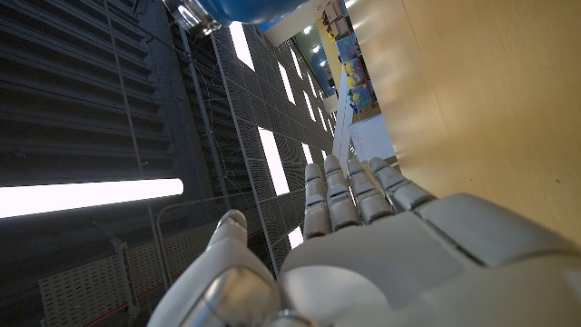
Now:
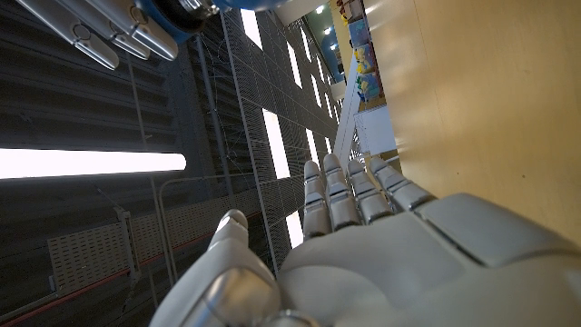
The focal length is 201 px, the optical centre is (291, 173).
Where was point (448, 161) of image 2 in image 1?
[455, 165]
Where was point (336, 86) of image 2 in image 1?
[328, 100]
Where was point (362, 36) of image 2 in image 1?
[350, 51]
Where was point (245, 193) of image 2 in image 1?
[245, 213]
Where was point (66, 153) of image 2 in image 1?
[60, 186]
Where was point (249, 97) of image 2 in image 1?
[244, 117]
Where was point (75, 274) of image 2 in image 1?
[69, 315]
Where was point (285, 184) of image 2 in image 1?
[285, 201]
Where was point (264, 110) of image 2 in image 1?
[260, 128]
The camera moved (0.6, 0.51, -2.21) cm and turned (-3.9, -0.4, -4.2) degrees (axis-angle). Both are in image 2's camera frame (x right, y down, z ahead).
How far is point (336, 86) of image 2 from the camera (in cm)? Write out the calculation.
In image 1: (328, 100)
Lens distortion: small, but non-square pixels can throw off triangulation
Depth ≈ 574.1 cm
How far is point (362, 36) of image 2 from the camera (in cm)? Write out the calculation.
In image 1: (350, 51)
Lens distortion: small, but non-square pixels can throw off triangulation
Depth ≈ 460.7 cm
